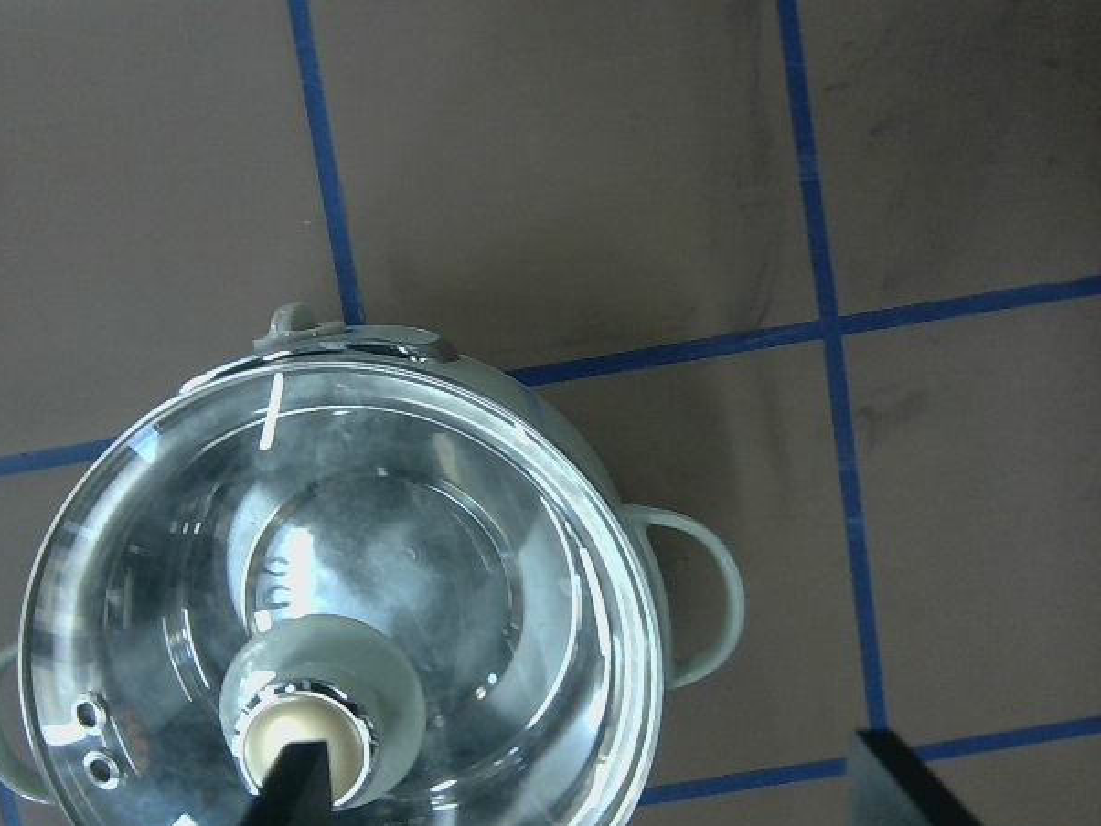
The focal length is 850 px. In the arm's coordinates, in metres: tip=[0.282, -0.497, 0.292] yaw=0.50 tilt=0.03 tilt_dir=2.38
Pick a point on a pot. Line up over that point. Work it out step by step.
Pot: pixel (355, 547)
Where the gripper would land: (555, 550)
Offset right in the image ≈ -0.087 m
Offset up in the image ≈ -0.001 m
Image right, in the arm's axes = (cos(yaw), sin(yaw)) = (cos(0.50), sin(0.50)) = (0.878, 0.479)
Image up, in the arm's axes = (-sin(yaw), cos(yaw)) = (-0.479, 0.878)
Move = offset right * image right + offset up * image up = -0.087 * (0.878, 0.479) + (-0.001) * (-0.479, 0.878) = (-0.076, -0.043) m
New position = tip + move = (0.282, -0.497) + (-0.076, -0.043) = (0.206, -0.540) m
Length of the move = sqrt((-0.076)^2 + (-0.043)^2) = 0.087 m
Lined up to begin with (within 0.02 m)? 0.087 >= 0.02, so no
